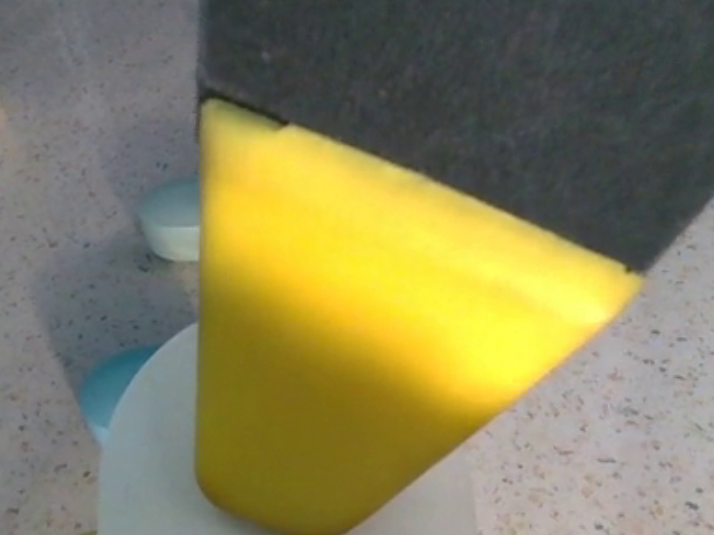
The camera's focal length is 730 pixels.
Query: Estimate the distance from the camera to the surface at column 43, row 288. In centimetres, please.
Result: about 32.5 centimetres
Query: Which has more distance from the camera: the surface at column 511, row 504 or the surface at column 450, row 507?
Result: the surface at column 511, row 504
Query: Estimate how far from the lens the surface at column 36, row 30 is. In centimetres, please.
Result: about 53.9 centimetres
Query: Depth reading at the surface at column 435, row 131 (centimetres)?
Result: about 5.0 centimetres
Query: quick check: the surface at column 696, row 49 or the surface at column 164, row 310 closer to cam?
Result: the surface at column 696, row 49
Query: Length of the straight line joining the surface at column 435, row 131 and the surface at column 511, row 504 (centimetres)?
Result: about 22.2 centimetres
